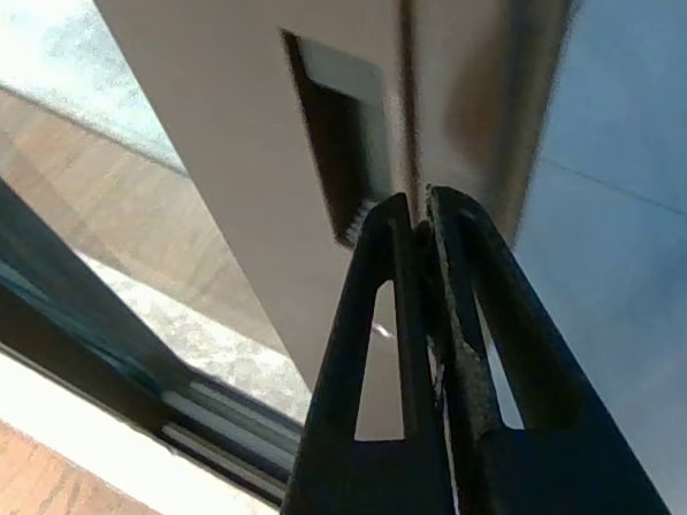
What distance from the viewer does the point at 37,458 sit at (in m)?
1.33

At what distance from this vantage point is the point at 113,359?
111.3 centimetres

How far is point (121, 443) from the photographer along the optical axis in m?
1.32

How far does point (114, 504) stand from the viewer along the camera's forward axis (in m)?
1.28

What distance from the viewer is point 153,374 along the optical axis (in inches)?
48.09

